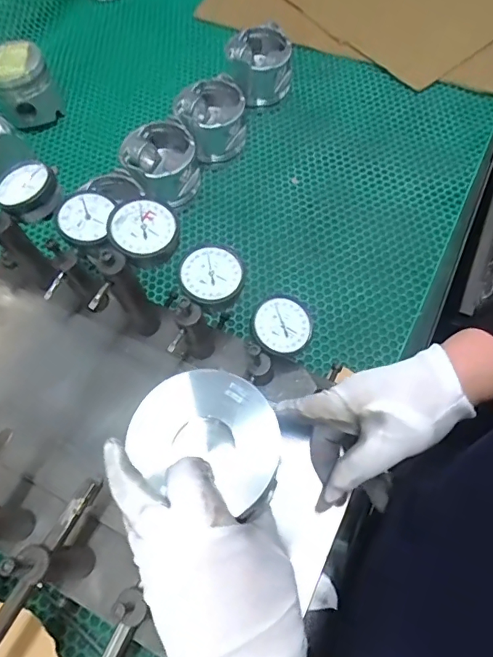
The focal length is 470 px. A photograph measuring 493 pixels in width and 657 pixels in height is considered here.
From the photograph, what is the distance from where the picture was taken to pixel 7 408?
42.8 cm

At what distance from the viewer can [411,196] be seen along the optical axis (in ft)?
2.37

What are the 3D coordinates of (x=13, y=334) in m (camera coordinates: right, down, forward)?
(-0.230, 0.006, 0.462)

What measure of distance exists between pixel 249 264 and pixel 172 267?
107mm

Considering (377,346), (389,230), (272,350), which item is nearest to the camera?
(272,350)

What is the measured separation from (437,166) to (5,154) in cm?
66.2

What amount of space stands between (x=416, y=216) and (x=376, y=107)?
278mm

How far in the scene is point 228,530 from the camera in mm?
266

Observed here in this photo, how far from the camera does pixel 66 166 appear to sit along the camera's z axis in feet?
2.49

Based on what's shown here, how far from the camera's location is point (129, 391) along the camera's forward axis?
43.1cm

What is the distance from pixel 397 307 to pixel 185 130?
37.8 centimetres

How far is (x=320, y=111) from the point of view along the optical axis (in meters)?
0.84

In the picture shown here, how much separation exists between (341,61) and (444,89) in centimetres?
20.5

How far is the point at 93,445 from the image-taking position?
0.41 metres

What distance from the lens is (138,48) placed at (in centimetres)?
97.9

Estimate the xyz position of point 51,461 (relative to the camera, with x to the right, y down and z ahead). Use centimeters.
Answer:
(-17.0, 11.5, 40.8)

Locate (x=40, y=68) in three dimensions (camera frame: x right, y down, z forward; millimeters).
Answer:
(-326, -412, 744)

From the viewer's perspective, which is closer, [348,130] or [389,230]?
[389,230]

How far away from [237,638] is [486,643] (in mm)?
127

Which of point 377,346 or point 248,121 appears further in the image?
point 248,121

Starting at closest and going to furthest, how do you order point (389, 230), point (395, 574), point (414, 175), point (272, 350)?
point (395, 574) < point (272, 350) < point (389, 230) < point (414, 175)

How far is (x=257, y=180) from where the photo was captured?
28.92 inches

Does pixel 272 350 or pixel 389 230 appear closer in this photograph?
pixel 272 350
